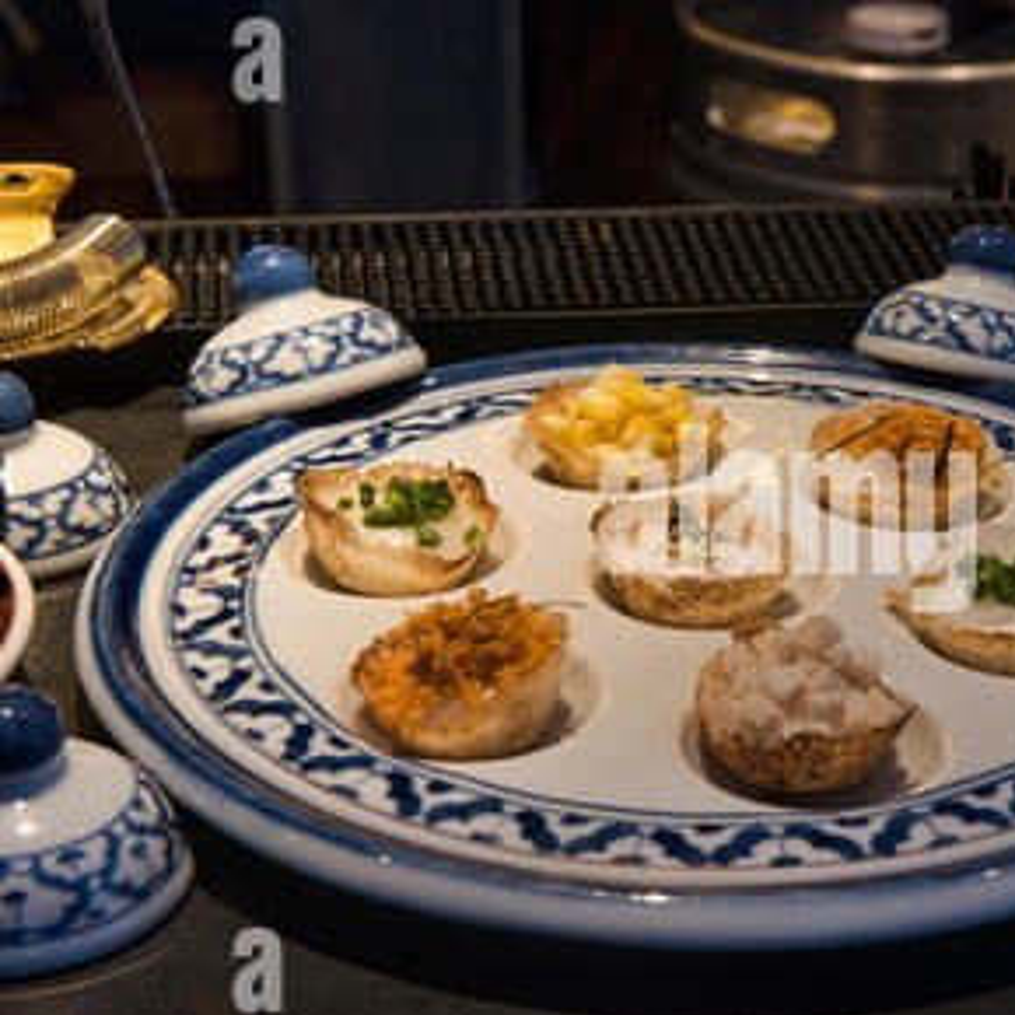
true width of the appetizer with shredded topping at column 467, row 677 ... 4.8 cm
